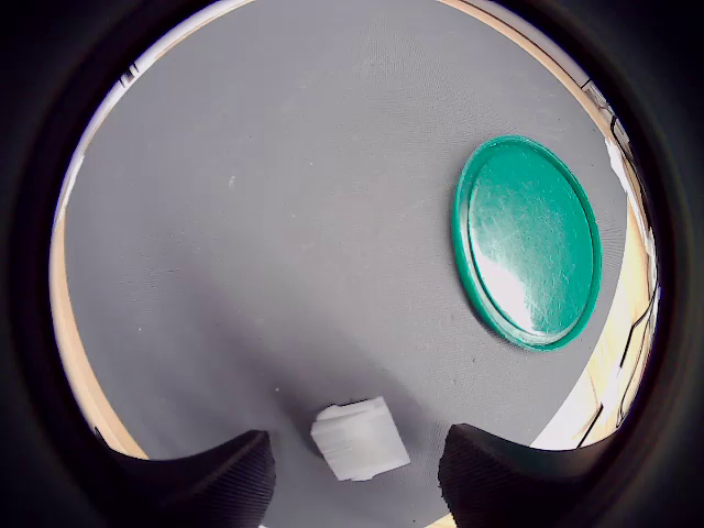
Need to know if the point at x=407, y=125 is further from the camera than the terminal at x=359, y=439.
(1) Yes
(2) No
1
If I'm looking through this camera, how far away is the point at x=178, y=345?
(1) 132 millimeters
(2) 88 millimeters
2
What's the range from the camera to the point at x=140, y=256?
(1) 47 millimeters
(2) 24 millimeters
(3) 91 millimeters
3
